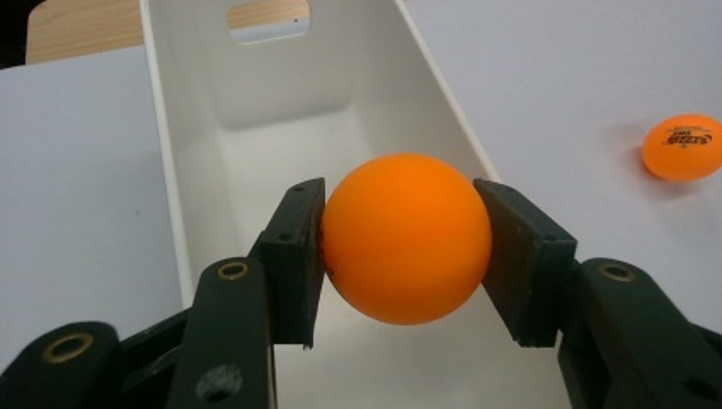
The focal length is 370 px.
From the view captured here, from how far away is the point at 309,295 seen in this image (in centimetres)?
7.9

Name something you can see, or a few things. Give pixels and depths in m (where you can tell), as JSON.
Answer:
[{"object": "white bin", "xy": [281, 128], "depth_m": 0.233}, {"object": "orange ball", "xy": [407, 237]}]

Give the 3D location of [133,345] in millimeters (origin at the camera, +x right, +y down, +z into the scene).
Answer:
(-39, 25, 64)

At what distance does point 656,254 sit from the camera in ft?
0.70

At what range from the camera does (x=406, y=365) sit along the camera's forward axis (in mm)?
179

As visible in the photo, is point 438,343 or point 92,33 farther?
point 92,33

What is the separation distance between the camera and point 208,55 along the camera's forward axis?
18.8 centimetres

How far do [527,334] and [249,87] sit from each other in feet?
0.62

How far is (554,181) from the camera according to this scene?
23.1 cm

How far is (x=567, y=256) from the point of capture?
0.07 m

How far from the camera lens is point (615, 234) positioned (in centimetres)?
21.7

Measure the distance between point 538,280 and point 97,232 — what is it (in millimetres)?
220

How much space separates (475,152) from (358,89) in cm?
12.6

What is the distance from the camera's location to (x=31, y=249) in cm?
19.6

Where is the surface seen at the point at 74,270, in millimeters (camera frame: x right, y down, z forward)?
(-150, 35, 192)

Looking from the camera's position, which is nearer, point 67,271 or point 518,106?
point 67,271

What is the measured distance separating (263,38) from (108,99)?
0.367 feet

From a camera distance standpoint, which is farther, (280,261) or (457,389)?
(457,389)
